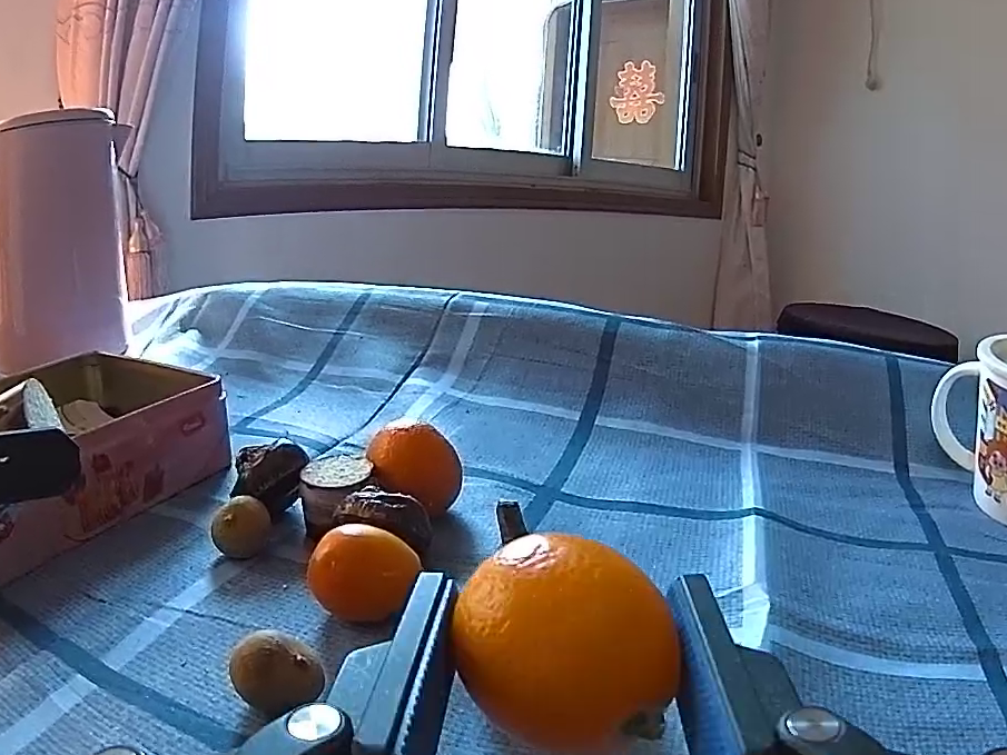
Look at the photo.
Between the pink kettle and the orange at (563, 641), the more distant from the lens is the pink kettle.
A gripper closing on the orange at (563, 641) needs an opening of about 3.3 cm.
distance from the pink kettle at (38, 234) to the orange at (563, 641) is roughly 55.9 cm
